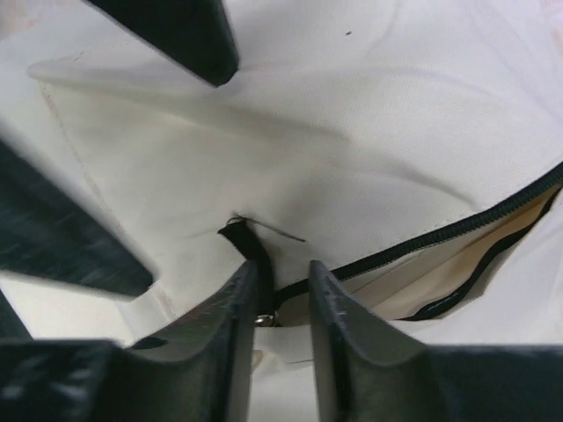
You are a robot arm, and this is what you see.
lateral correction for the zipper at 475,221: Right by 7cm.
